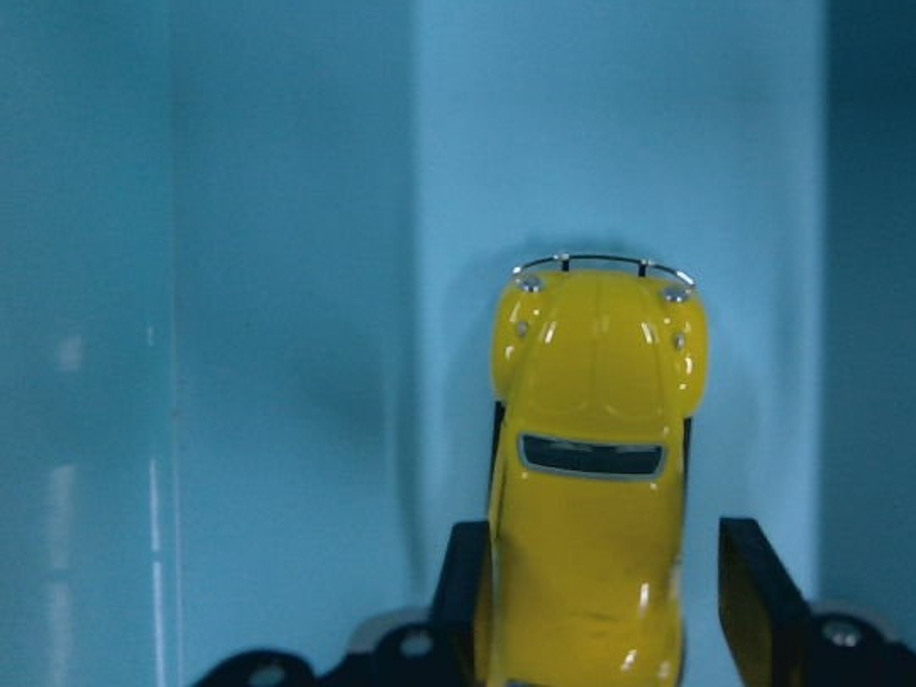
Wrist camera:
- In the end effector frame, what up/down move lines me up with the car located at (593, 450), in inches? Tell me briefly.
- Estimate: 1.0in up.
- Work out how far left or right the car located at (593, 450) is from the claw. In inches, please. Tell me briefly.
- Close to 0.1in to the left.
